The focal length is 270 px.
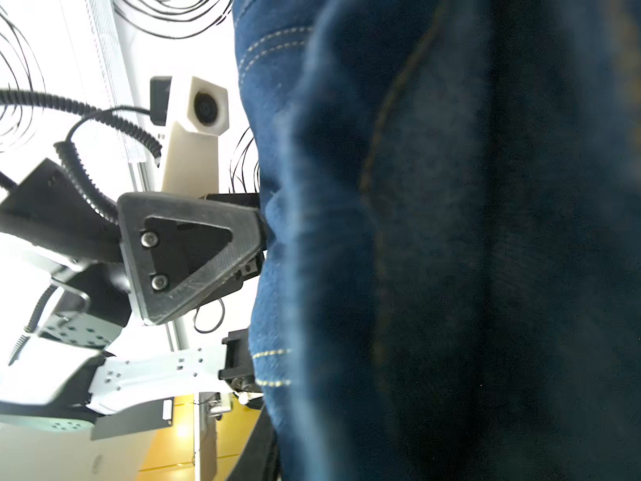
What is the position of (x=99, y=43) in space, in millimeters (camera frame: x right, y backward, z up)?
(-437, -534, 363)

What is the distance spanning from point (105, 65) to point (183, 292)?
657 mm

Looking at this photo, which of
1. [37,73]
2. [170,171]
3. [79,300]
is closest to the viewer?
[170,171]

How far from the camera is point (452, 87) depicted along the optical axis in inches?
2.03

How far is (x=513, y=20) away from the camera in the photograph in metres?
0.050

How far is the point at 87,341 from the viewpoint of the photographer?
0.264 metres

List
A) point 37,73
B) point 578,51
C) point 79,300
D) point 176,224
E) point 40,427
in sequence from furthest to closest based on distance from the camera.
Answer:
point 37,73, point 40,427, point 79,300, point 176,224, point 578,51

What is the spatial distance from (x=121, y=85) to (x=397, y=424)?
764 millimetres

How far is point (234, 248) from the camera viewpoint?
0.130 metres

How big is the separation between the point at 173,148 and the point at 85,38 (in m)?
0.617

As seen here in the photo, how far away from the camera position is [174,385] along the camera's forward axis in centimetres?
37.9

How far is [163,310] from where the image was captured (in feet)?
0.444

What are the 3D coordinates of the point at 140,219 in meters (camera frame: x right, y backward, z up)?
(-0.089, -0.134, 0.009)

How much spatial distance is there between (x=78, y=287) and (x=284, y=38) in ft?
0.852

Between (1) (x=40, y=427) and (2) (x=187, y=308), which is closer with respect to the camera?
(2) (x=187, y=308)

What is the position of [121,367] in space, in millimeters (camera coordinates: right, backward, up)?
(-281, -383, -167)

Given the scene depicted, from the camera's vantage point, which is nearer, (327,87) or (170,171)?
(327,87)

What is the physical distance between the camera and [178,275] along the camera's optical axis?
0.138 metres

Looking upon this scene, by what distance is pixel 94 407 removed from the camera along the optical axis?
14.73 inches

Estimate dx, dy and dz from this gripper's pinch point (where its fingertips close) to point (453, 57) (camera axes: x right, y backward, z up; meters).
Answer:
(0.024, 0.045, 0.083)

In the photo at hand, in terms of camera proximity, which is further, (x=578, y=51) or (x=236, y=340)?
(x=236, y=340)

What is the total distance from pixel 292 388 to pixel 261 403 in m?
0.582

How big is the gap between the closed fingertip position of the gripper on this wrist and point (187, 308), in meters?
0.083

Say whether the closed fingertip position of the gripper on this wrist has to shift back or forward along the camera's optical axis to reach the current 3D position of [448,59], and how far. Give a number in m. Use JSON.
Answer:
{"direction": "back", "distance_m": 0.045}

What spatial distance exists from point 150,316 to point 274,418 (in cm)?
9.8

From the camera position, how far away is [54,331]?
251 mm

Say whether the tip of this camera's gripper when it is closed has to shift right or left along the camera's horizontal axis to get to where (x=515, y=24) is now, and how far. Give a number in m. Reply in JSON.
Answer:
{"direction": "right", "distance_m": 0.035}
